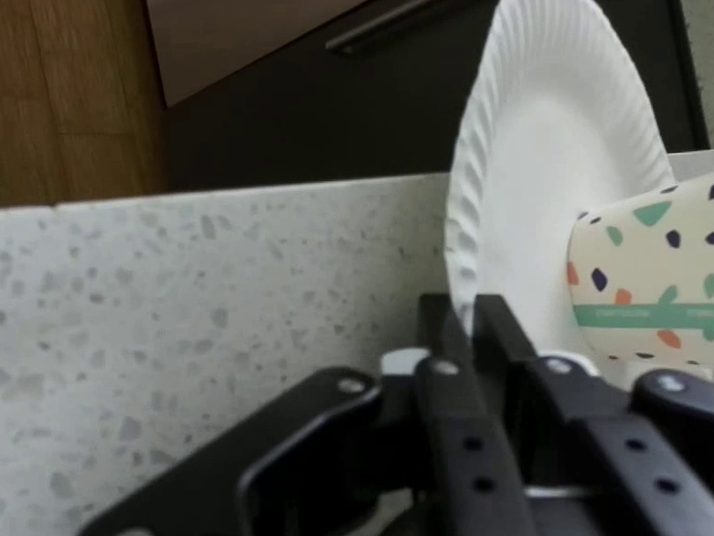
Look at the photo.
Operator: Compute the depth of pixel <236, 335> in camera coordinates. Answer in inches. Digits only.
Robot: 5.2
Operator: Length of the straight line joining pixel <236, 335> and pixel <230, 535> (inches)? Digits only.
Robot: 2.0
Operator: Which is the more distant of pixel <230, 535> and pixel <263, 130>?
Robot: pixel <263, 130>
Operator: Give me the depth of pixel <200, 187>. Answer in inches. Digits only.
Robot: 40.0
